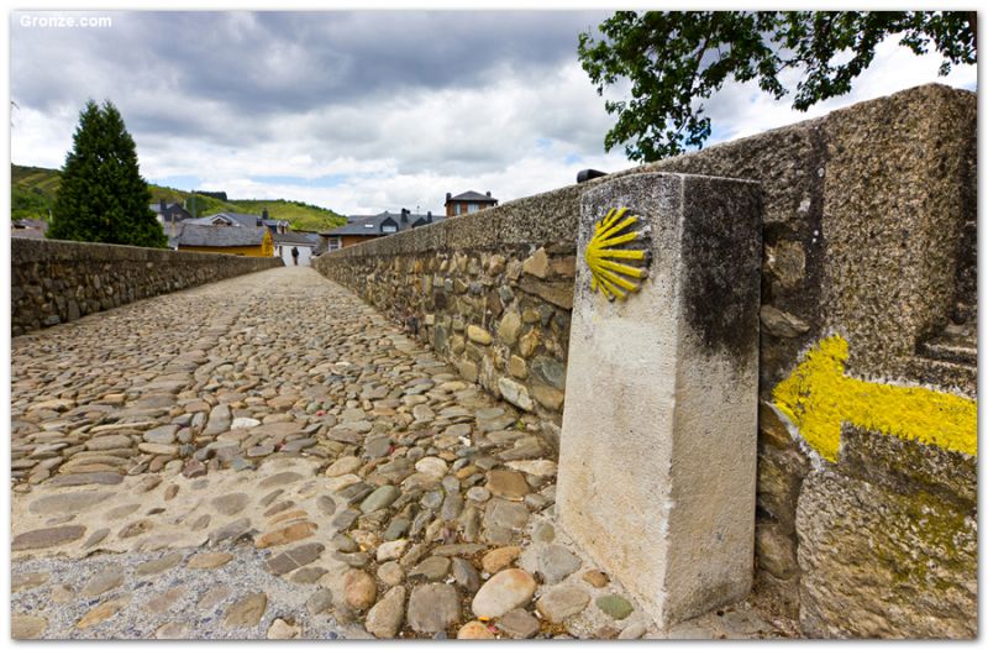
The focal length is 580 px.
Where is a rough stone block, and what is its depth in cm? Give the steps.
Location: (668, 397)
Opposite edges: (661, 623), (676, 174)
Span in the image = sqrt((676 - 661)**2 + (623 - 174)**2) = 449 px
Real span ~ 102.4 cm
Depth = focal length * real span / span in the image = 580 * 102.4 / 449 = 132.3 cm
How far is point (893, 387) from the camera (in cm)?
111.3
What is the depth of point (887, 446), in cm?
112.6
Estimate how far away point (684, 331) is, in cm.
125.9
